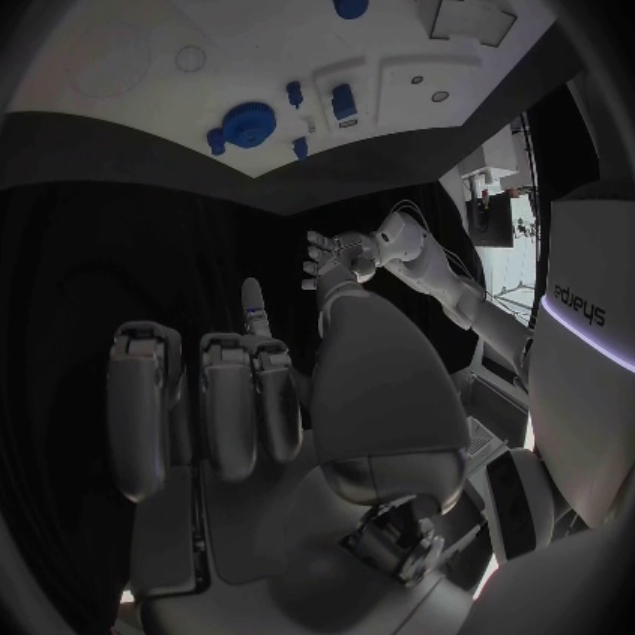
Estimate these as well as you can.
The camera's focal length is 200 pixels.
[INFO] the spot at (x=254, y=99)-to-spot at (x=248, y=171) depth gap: 161 mm.
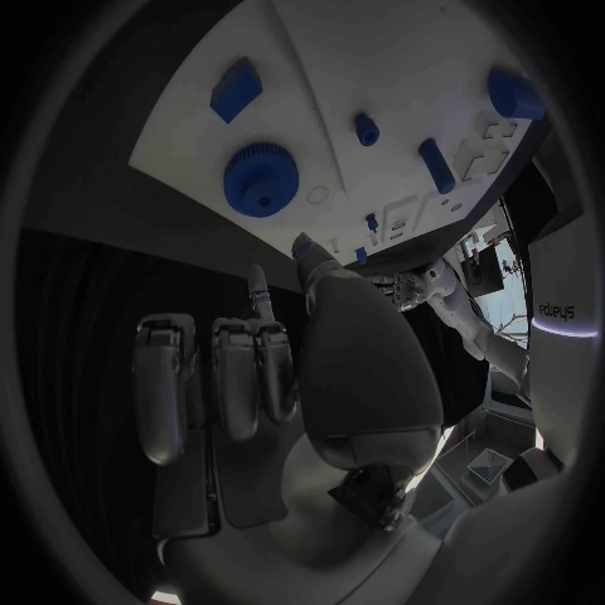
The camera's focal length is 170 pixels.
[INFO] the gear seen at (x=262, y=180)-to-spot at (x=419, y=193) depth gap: 73 mm.
